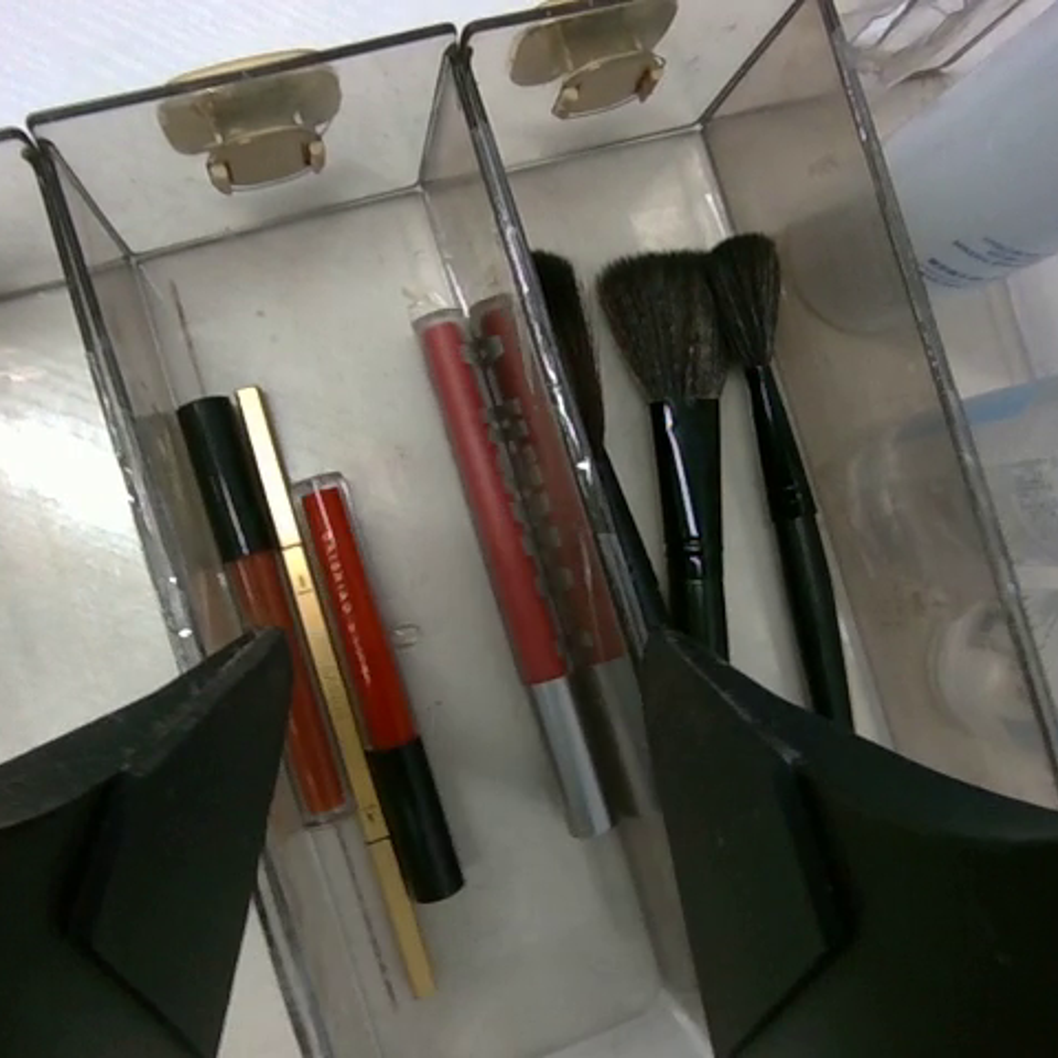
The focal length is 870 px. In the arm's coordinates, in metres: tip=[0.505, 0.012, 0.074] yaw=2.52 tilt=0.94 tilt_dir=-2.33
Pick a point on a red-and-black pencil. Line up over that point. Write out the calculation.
Red-and-black pencil: pixel (378, 688)
Spot straight below the gripper: (419, 629)
Gap right in the picture ≈ -0.011 m
Gap up in the picture ≈ -0.013 m
Picture right, in the arm's axes = (cos(yaw), sin(yaw)) = (cos(2.52), sin(2.52)) = (-0.813, 0.582)
Picture up, in the arm's axes = (-sin(yaw), cos(yaw)) = (-0.582, -0.813)
Move = gap right · picture right + gap up · picture up = -0.011 · (-0.813, 0.582) + (-0.013) · (-0.582, -0.813) = (0.017, 0.004) m
New position = tip + move = (0.505, 0.012) + (0.017, 0.004) = (0.522, 0.016) m
Distance to move = √(0.017² + 0.004²) = 0.017 m
Already lined up (within 0.02 m)? 0.017 < 0.02, so yes
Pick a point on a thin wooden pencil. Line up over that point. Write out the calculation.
Thin wooden pencil: pixel (362, 768)
Spot straight below the gripper: (419, 629)
Gap right in the picture ≈ -0.015 m
Gap up in the picture ≈ -0.033 m
Picture right, in the arm's axes = (cos(yaw), sin(yaw)) = (cos(2.52), sin(2.52)) = (-0.813, 0.582)
Picture up, in the arm's axes = (-sin(yaw), cos(yaw)) = (-0.582, -0.813)
Move = gap right · picture right + gap up · picture up = -0.015 · (-0.813, 0.582) + (-0.033) · (-0.582, -0.813) = (0.031, 0.018) m
New position = tip + move = (0.505, 0.012) + (0.031, 0.018) = (0.536, 0.030) m
Distance to move = √(0.031² + 0.018²) = 0.036 m
Already lined up (within 0.02 m)? 0.036 ≥ 0.02, so no
